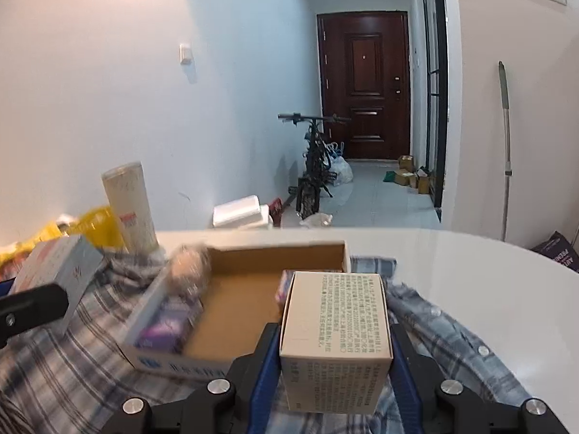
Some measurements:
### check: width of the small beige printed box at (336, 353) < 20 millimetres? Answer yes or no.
No

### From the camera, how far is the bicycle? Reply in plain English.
From the lens, the bicycle is about 1957 millimetres away.

